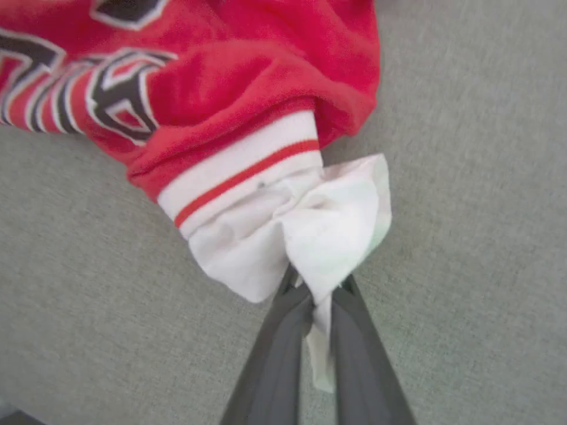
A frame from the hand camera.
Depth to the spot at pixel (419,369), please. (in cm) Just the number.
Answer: 13.4
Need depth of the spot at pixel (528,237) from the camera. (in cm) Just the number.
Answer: 14.4
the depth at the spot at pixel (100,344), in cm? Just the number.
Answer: 14.4
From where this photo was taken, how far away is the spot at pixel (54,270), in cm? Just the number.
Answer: 15.0
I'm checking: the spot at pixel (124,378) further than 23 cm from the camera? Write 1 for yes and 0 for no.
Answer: 0
